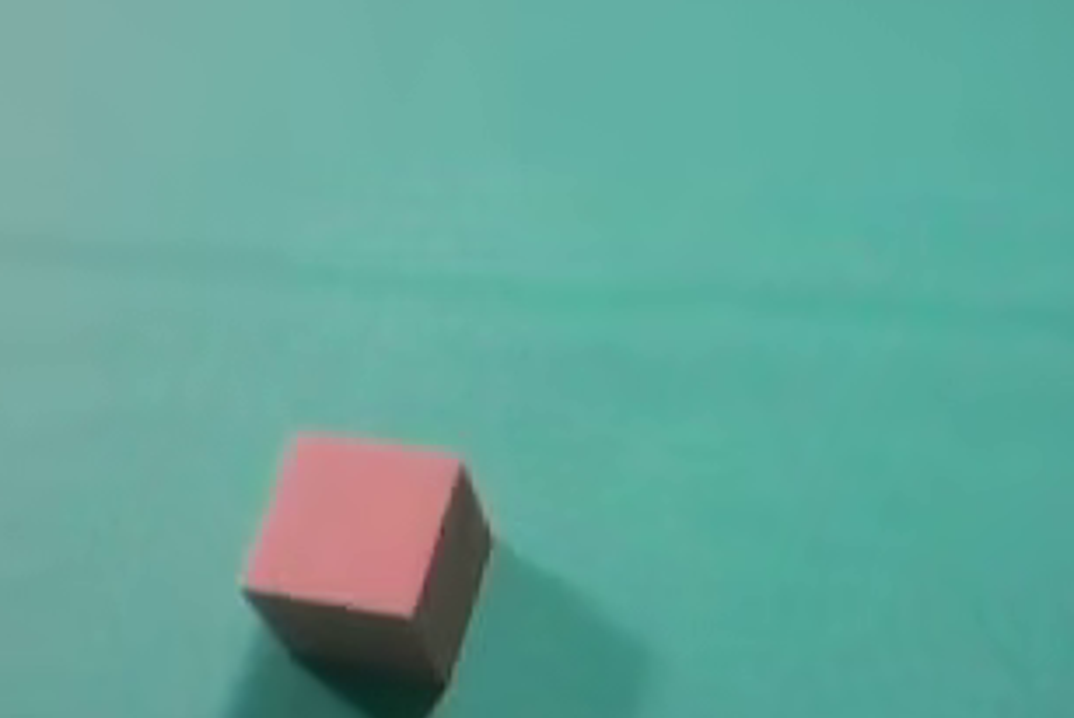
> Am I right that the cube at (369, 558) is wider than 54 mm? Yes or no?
No.
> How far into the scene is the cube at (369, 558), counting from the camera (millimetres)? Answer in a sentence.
Its depth is about 282 mm.
